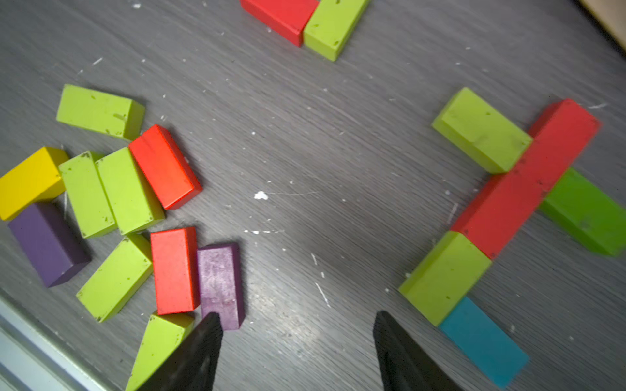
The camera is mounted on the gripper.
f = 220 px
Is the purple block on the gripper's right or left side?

left

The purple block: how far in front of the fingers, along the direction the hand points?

5.7cm

